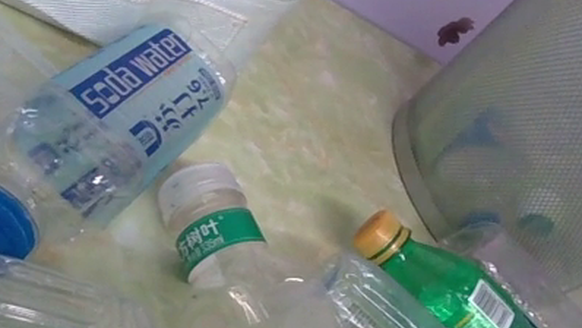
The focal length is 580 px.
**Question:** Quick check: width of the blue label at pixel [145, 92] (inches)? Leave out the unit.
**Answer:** 2.1

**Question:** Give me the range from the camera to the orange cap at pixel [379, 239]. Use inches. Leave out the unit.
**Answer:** 13.0

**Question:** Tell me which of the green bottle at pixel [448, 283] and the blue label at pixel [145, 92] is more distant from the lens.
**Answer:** green bottle

